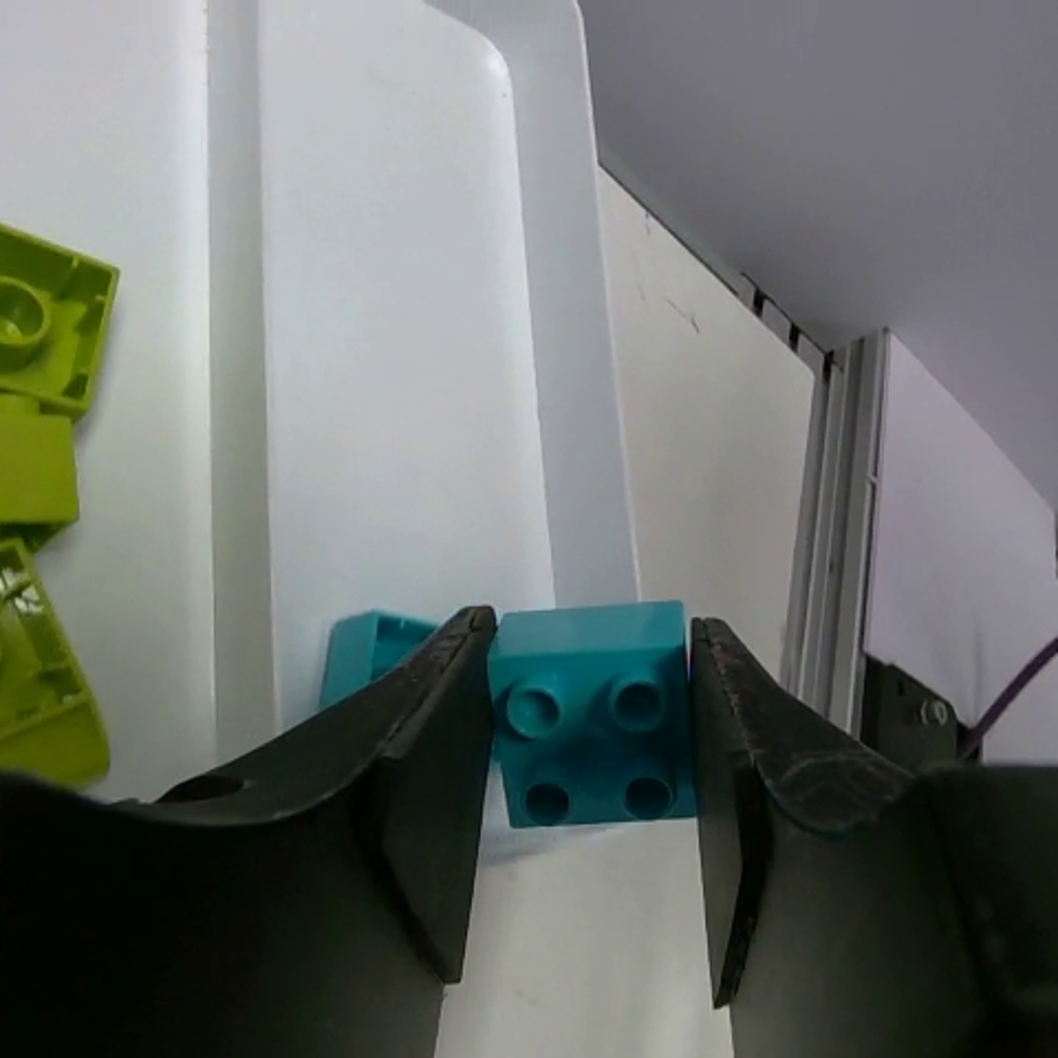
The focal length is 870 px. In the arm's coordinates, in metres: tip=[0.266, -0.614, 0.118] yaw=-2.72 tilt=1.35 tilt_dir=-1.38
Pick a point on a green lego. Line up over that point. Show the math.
Green lego: at (20, 303)
Going straight down, the gripper lands at: (593, 634)
Error right in the picture ≈ -0.084 m
Error up in the picture ≈ 0.062 m
Picture right, in the arm's axes = (cos(yaw), sin(yaw)) = (cos(-2.72), sin(-2.72)) = (-0.912, -0.409)
Picture up, in the arm's axes = (-sin(yaw), cos(yaw)) = (0.409, -0.912)
Move = error right × picture right + error up × picture up = -0.084 × (-0.912, -0.409) + 0.062 × (0.409, -0.912) = (0.102, -0.022) m
Target = tip + move = (0.266, -0.614) + (0.102, -0.022) = (0.368, -0.636) m
Distance to move = √(0.102² + (-0.022)²) = 0.104 m
Lined up to begin with (within 0.02 m)? 0.104 ≥ 0.02, so no
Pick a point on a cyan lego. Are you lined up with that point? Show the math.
Cyan lego: at (589, 688)
Going straight down, the gripper lands at: (593, 634)
Error right in the picture ≈ -0.009 m
Error up in the picture ≈ -0.012 m
Picture right, in the arm's axes = (cos(yaw), sin(yaw)) = (cos(-2.72), sin(-2.72)) = (-0.912, -0.409)
Picture up, in the arm's axes = (-sin(yaw), cos(yaw)) = (0.409, -0.912)
Move = error right × picture right + error up × picture up = -0.009 × (-0.912, -0.409) + (-0.012) × (0.409, -0.912) = (0.003, 0.015) m
Target = tip + move = (0.266, -0.614) + (0.003, 0.015) = (0.269, -0.599) m
Distance to move = √(0.003² + 0.015²) = 0.015 m
Lined up (within 0.02 m)? 0.015 < 0.02, so yes
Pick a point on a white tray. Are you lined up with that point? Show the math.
White tray: at (340, 197)
Going straight down, the gripper lands at: (593, 634)
Error right in the picture ≈ -0.021 m
Error up in the picture ≈ 0.136 m
Picture right, in the arm's axes = (cos(yaw), sin(yaw)) = (cos(-2.72), sin(-2.72)) = (-0.912, -0.409)
Picture up, in the arm's axes = (-sin(yaw), cos(yaw)) = (0.409, -0.912)
Move = error right × picture right + error up × picture up = -0.021 × (-0.912, -0.409) + 0.136 × (0.409, -0.912) = (0.075, -0.115) m
Target = tip + move = (0.266, -0.614) + (0.075, -0.115) = (0.341, -0.729) m
Distance to move = √(0.075² + (-0.115)²) = 0.137 m
Lined up (within 0.02 m)? 0.137 ≥ 0.02, so no
